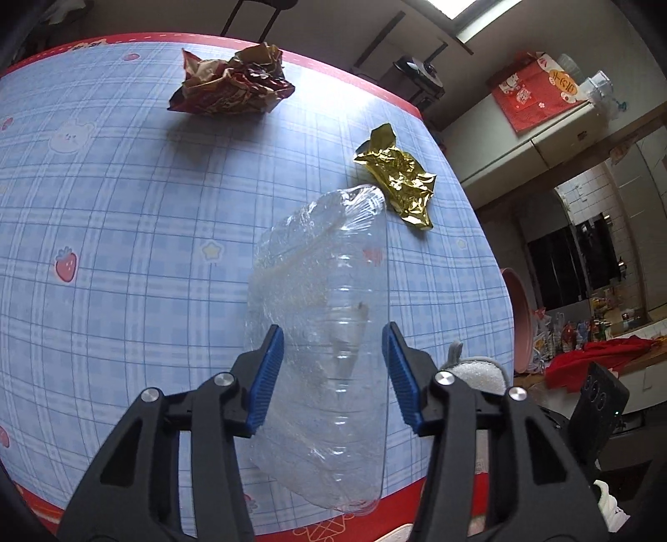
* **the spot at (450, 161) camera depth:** 148 centimetres.
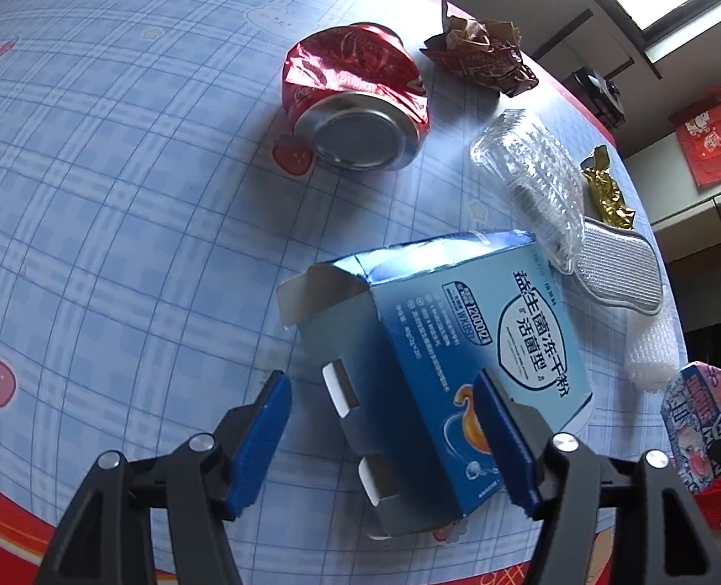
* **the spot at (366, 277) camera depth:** 14 centimetres.
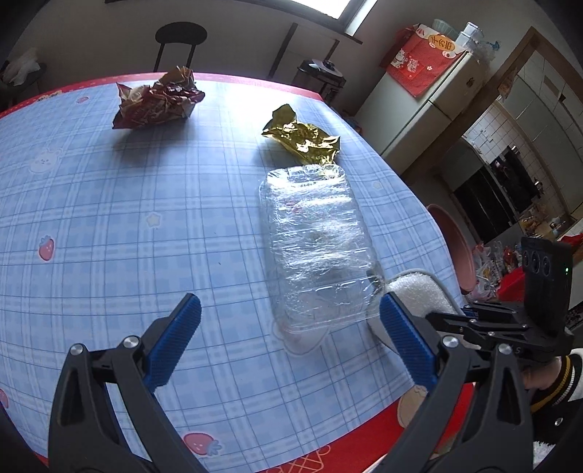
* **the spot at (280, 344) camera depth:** 18 centimetres.
